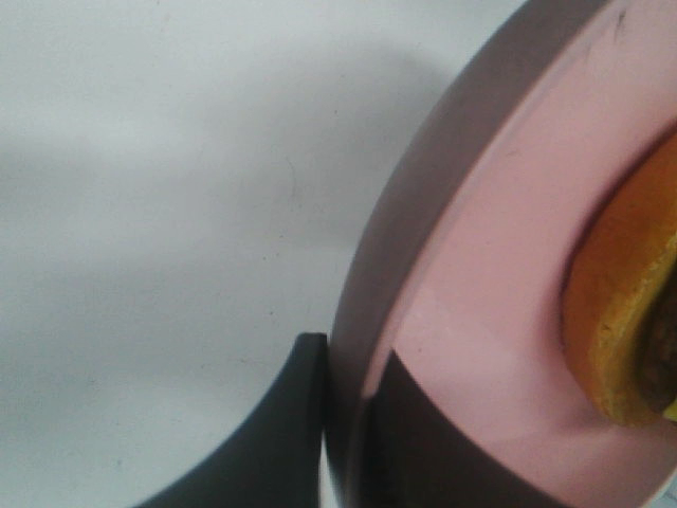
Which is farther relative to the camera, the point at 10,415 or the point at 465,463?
the point at 10,415

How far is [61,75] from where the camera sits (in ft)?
0.62

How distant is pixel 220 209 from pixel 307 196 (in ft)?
0.16

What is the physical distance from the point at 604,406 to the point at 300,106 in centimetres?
17.7

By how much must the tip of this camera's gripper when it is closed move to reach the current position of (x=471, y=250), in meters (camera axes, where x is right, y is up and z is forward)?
(0.027, 0.028, -0.011)

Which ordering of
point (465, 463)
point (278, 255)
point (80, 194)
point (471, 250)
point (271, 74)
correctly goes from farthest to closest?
1. point (278, 255)
2. point (271, 74)
3. point (80, 194)
4. point (471, 250)
5. point (465, 463)

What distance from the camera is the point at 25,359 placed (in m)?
0.22

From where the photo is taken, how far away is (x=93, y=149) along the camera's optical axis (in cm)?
20.3

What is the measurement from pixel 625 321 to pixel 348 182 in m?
0.18

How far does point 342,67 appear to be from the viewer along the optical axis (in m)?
0.26

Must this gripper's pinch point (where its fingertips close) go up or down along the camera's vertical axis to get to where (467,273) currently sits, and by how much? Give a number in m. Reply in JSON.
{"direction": "up", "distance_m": 0.023}

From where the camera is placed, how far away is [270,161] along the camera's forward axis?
25.1 centimetres

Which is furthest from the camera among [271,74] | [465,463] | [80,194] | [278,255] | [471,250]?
[278,255]

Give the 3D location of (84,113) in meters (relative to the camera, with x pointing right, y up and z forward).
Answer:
(-0.094, 0.044, 0.197)

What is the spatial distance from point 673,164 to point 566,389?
0.07 metres

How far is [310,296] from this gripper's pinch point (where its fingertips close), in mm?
178

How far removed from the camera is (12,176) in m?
0.19

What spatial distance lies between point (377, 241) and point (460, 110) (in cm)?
2.4

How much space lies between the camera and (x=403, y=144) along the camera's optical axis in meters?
0.30

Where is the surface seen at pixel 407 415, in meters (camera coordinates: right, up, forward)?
(0.011, -0.028, 0.082)

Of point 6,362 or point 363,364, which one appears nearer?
point 363,364

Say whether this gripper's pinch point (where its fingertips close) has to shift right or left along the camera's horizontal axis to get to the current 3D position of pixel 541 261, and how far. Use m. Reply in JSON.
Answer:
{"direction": "right", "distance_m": 0.048}

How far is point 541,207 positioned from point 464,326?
0.102ft

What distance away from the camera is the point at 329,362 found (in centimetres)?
10.0

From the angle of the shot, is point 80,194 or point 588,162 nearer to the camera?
point 588,162

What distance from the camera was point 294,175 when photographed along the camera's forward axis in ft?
0.86

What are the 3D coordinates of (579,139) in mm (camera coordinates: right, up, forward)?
(49, 19, 109)
